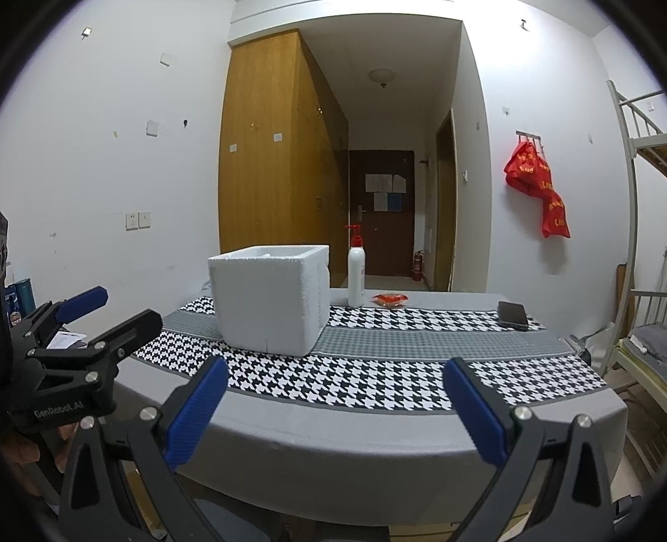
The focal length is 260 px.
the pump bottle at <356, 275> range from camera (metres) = 0.61
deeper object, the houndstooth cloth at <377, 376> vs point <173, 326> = point <173, 326>
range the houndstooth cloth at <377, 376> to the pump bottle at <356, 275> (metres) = 0.30
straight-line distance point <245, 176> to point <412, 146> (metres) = 3.04
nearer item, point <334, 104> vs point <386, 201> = point <334, 104>
